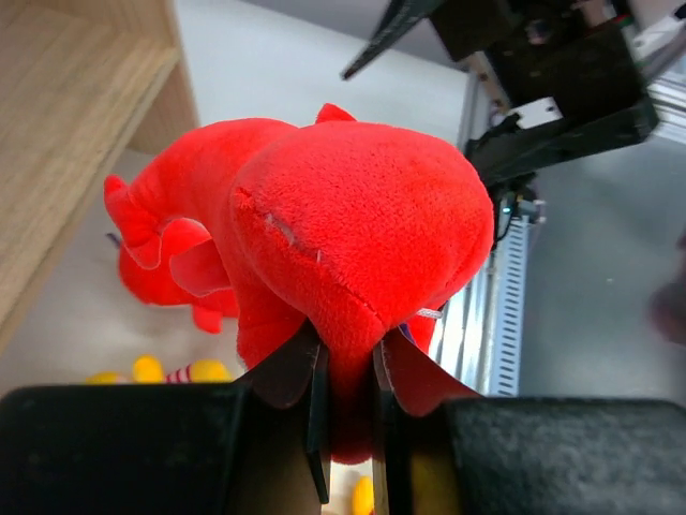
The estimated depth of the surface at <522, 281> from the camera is 62.3 centimeters.
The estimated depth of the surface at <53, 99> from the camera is 36.6 centimeters.
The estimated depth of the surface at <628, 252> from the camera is 68.2 centimeters.
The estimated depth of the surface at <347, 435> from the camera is 10.8 centimeters.
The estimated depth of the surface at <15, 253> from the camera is 31.0 centimeters.
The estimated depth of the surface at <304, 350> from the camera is 9.7 centimeters.
